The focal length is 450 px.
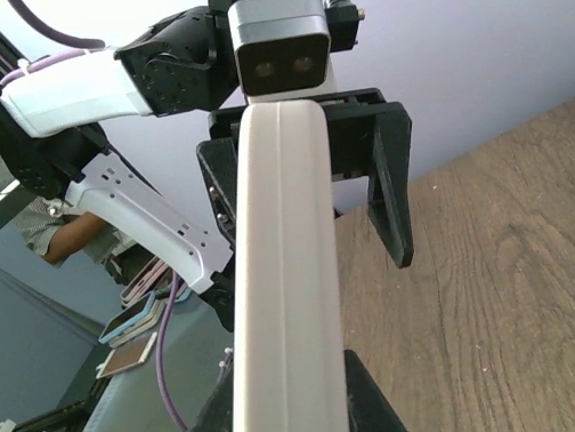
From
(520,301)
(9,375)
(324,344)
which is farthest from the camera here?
(9,375)

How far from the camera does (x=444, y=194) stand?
2.077 ft

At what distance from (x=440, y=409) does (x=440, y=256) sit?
7.93 inches

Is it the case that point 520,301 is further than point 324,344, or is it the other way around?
point 520,301

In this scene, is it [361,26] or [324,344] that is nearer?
[324,344]

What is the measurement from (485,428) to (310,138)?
371 millimetres

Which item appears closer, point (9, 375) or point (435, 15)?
point (435, 15)

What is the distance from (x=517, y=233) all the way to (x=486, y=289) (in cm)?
8.1

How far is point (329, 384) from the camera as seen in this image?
0.06m

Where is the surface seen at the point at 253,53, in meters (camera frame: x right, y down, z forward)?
(-0.014, -0.070, 0.192)

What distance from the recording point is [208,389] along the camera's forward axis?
652 mm

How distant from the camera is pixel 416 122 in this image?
73.1cm

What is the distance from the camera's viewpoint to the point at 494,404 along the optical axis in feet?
1.21

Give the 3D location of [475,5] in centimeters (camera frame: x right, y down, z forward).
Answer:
(26.6, -29.9, 61.9)

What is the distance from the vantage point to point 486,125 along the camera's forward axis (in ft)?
2.34

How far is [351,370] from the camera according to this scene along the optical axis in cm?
8.1

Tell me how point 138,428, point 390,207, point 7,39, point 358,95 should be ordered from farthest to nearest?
point 7,39, point 138,428, point 358,95, point 390,207

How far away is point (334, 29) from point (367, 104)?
0.209ft

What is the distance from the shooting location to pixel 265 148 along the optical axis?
0.08 m

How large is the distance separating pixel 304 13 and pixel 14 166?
40.4 centimetres

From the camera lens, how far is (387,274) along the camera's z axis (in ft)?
1.92

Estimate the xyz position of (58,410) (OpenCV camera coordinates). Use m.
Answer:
(-0.453, 0.386, 0.888)

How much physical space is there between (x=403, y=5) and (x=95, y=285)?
314.7 cm
